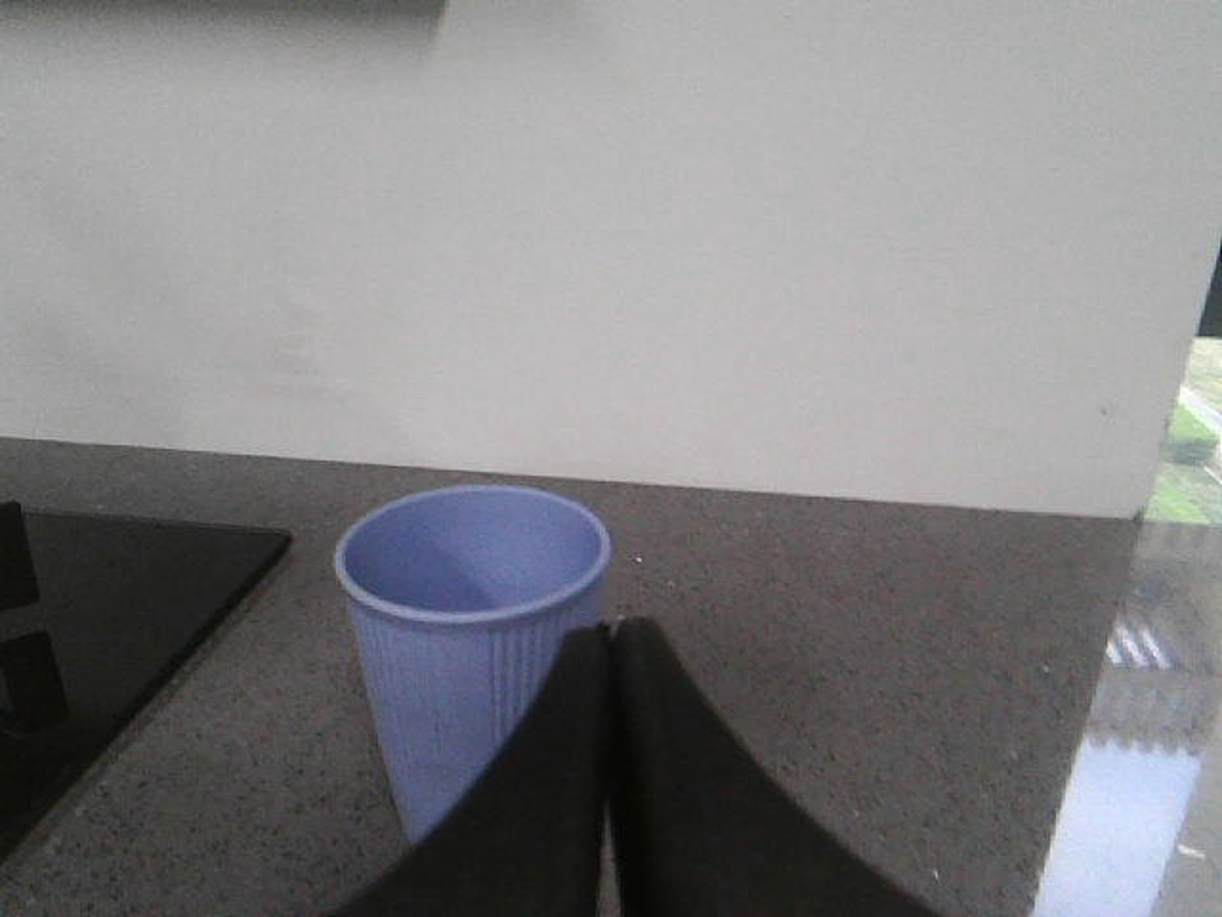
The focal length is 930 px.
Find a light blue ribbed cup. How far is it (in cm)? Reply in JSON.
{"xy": [468, 581], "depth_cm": 32.5}
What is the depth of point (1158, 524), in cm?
53.3
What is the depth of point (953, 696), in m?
0.393
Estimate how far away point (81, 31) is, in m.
0.514
